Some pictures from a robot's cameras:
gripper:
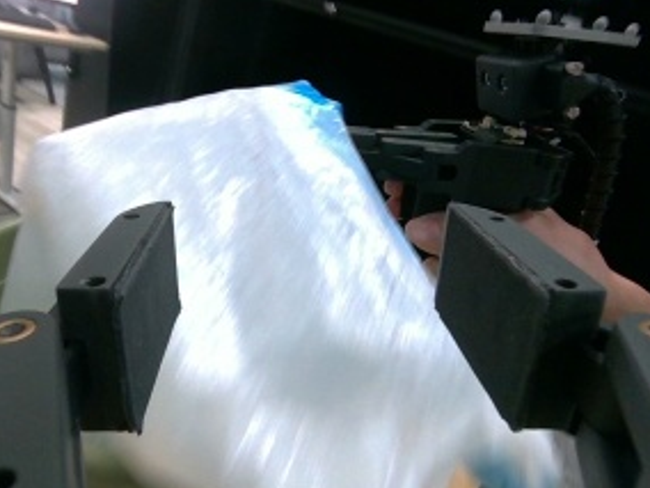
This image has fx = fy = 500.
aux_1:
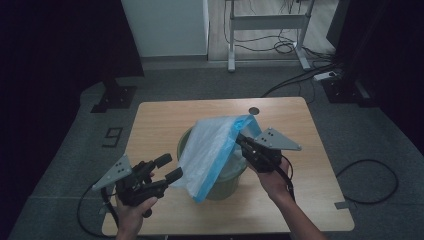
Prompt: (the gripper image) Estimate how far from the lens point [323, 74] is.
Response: 1.41 m

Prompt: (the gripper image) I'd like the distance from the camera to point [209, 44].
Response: 1.54 m

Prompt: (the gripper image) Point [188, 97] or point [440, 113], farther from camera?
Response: point [188, 97]

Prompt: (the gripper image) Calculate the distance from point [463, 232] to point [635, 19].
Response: 1.19 m

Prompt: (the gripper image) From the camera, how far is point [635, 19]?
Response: 1.04 m

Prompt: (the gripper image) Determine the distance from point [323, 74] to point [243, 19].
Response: 0.33 m

